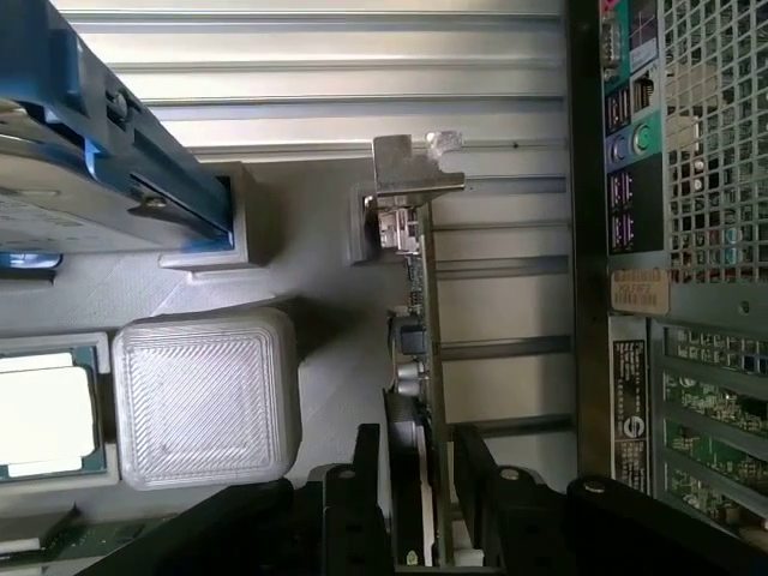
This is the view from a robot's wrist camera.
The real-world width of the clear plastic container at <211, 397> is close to 0.03m.
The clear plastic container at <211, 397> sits 0.07m from the camera.
